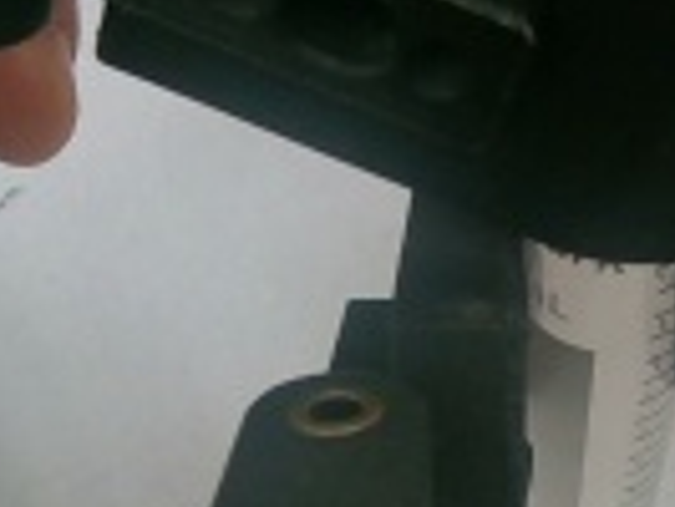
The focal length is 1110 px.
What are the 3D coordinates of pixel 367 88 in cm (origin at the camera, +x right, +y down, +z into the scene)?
(0.2, -0.9, 5.8)

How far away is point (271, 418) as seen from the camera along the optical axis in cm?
8.4

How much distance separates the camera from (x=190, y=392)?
23.9 cm

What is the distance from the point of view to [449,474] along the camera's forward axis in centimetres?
8.9

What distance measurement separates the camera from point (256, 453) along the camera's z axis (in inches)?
3.14

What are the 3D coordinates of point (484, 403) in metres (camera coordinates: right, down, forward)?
(0.012, 0.012, 0.087)

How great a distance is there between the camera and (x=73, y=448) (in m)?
0.23

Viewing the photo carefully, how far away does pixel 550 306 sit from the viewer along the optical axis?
0.10m

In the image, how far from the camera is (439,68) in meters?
0.06

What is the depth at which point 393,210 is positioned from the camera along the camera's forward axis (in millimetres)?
267

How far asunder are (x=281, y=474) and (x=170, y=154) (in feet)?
0.73

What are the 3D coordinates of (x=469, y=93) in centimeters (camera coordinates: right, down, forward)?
(0.7, -0.8, 5.7)

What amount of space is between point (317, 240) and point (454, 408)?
7.01 inches

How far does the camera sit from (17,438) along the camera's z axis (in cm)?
23.8
